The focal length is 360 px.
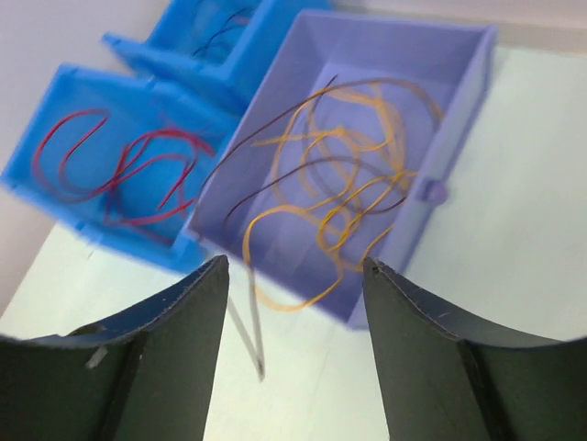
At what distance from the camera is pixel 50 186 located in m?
0.415

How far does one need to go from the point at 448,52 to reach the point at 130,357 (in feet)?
1.005

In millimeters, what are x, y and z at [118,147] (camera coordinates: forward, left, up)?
(468, 235, 99)

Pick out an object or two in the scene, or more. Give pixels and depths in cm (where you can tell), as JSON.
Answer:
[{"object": "dark cable", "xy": [275, 119]}, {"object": "blurred pale strand", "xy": [257, 332]}, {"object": "lilac bin", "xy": [459, 119], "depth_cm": 25.6}]

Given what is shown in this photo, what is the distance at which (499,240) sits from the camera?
0.880ft

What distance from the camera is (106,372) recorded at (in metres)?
0.055

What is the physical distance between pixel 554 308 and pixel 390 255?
0.121m

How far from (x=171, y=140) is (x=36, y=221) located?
263mm

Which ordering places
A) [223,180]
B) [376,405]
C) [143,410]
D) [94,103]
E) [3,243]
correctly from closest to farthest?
[143,410]
[376,405]
[223,180]
[94,103]
[3,243]

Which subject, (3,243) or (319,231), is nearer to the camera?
(319,231)

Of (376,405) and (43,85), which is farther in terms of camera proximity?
(43,85)

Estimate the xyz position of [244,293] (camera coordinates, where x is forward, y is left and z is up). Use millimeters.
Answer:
(347, 51, -68)

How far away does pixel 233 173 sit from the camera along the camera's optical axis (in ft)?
1.068

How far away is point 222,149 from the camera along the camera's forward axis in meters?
0.336

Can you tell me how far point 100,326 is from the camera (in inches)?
3.06

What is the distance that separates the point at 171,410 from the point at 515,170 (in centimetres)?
29.2

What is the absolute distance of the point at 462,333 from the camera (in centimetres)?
7.0

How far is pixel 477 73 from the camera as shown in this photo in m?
0.249
